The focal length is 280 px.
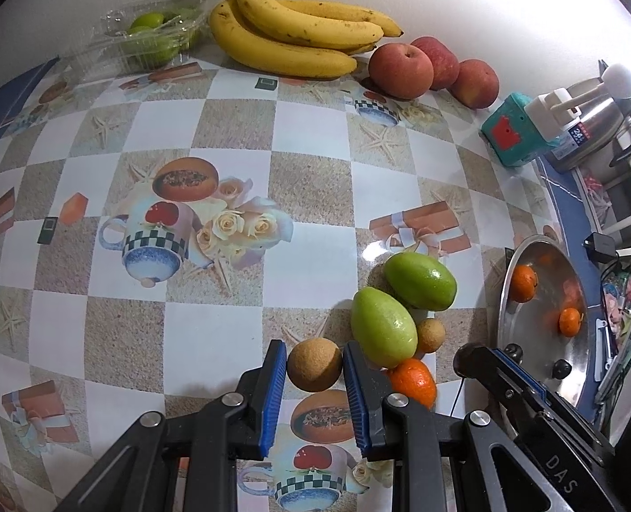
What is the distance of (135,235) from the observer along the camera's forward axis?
0.166 m

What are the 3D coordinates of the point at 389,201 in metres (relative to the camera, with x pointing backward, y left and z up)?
(-0.222, -0.062, 0.046)

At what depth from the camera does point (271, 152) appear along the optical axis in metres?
0.209

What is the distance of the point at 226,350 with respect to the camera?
0.161 meters

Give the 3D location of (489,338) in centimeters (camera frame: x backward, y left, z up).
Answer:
(-21.0, -16.2, -7.4)

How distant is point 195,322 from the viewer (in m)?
0.161

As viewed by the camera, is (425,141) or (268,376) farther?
(425,141)

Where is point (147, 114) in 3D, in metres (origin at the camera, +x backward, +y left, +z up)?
(-0.195, 0.155, 0.136)

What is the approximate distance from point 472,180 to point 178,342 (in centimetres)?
31.5

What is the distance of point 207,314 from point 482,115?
1.464 ft

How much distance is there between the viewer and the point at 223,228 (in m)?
0.183

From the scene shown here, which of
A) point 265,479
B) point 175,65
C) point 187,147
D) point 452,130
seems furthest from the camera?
point 452,130

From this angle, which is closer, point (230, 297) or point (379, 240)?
point (230, 297)

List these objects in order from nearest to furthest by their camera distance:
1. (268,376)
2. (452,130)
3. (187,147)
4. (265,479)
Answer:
(268,376), (265,479), (187,147), (452,130)

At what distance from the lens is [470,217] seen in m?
0.242

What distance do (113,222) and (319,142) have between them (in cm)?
17.9

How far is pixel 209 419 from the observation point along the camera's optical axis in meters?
0.064

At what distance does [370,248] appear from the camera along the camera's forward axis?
0.205 m

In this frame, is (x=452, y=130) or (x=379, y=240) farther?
(x=452, y=130)

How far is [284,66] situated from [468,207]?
0.233m

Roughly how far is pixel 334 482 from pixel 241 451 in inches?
5.50

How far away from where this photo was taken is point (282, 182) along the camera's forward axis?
20.5cm

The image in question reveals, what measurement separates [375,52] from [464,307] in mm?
281
